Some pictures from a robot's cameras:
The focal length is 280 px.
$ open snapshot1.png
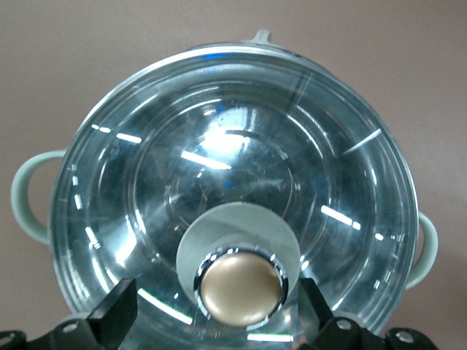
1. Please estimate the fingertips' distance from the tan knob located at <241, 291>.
1.5 in.
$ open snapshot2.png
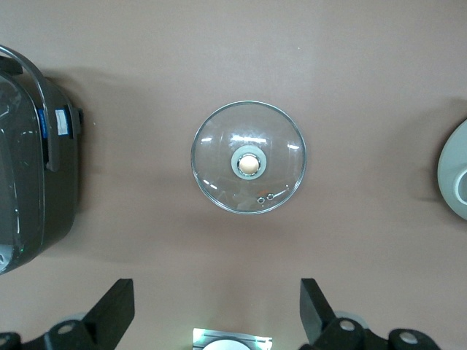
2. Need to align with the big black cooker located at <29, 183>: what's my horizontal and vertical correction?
12.4 in left, then 1.2 in up.
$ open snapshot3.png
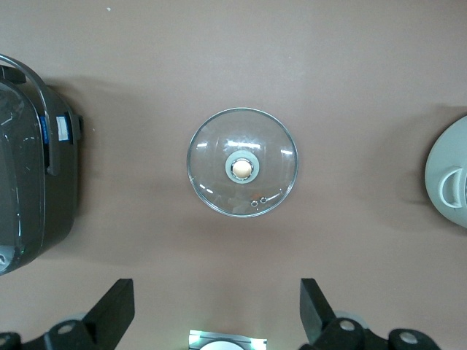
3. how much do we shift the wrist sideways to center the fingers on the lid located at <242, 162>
0.9 in right.
